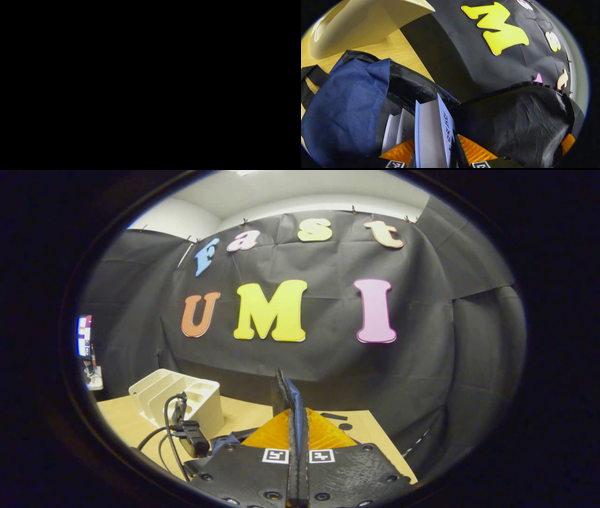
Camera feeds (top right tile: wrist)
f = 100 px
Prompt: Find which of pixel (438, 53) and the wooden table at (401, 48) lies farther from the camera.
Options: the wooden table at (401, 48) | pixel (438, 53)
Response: pixel (438, 53)

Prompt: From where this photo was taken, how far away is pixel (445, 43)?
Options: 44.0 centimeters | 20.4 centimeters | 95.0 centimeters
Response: 44.0 centimeters

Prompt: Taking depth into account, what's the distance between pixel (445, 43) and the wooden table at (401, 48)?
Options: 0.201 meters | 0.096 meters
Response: 0.201 meters

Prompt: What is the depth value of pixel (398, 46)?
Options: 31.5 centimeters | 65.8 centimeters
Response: 31.5 centimeters

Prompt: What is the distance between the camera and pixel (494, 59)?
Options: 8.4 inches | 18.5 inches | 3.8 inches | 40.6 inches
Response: 18.5 inches

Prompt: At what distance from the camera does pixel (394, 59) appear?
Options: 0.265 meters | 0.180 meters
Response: 0.265 meters

